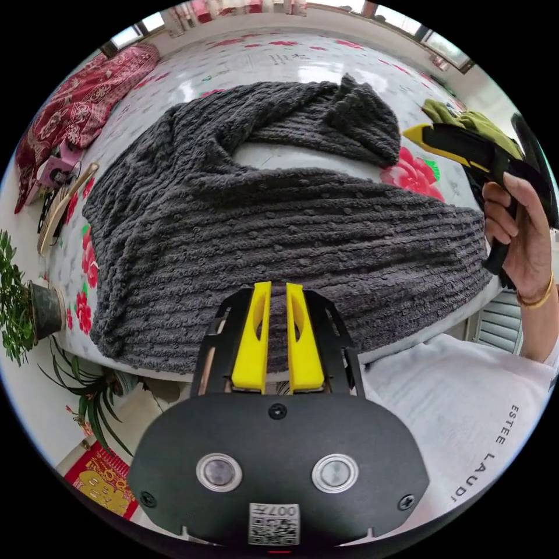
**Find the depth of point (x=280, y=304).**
In camera coordinates, point (x=280, y=304) has a depth of 18.7 centimeters.

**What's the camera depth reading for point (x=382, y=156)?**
The photo places point (x=382, y=156) at a depth of 18.9 centimeters.

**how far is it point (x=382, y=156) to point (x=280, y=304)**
In the real scene, point (x=382, y=156) and point (x=280, y=304) are separated by 28.6 centimeters, point to point.

